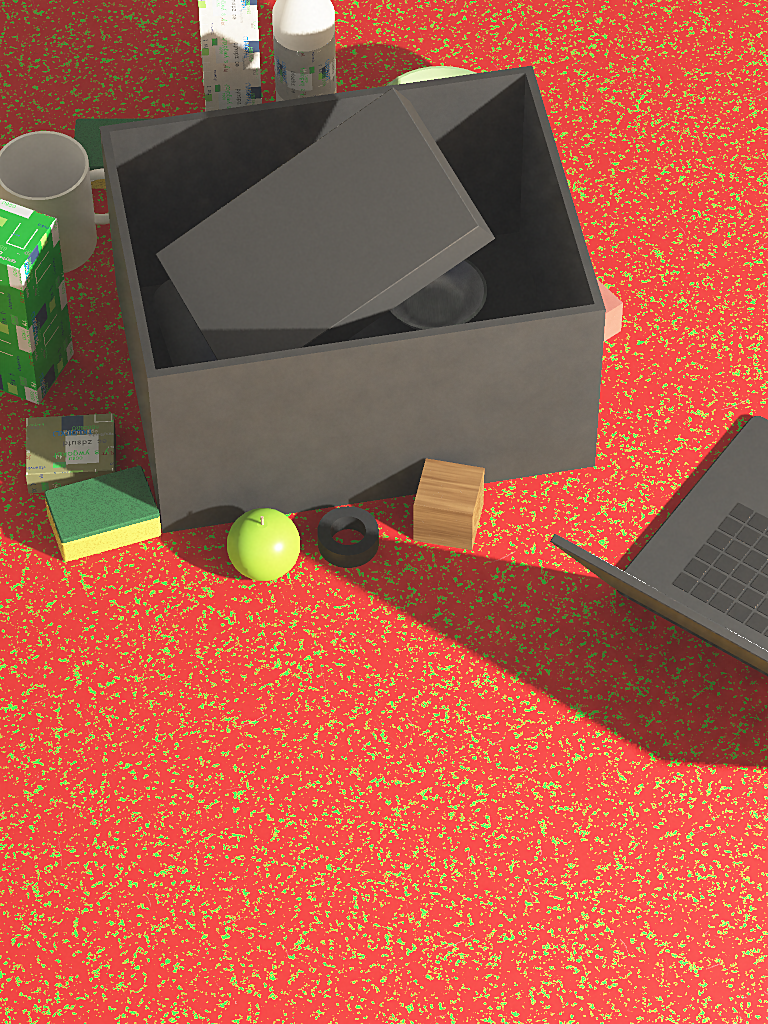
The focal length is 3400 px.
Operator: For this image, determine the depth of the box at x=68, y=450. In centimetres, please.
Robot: 309 cm
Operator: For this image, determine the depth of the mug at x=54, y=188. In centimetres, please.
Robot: 329 cm
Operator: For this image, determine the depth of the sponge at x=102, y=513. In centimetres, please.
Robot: 304 cm
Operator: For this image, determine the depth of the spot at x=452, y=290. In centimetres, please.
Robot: 324 cm
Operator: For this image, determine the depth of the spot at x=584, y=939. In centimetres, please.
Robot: 282 cm
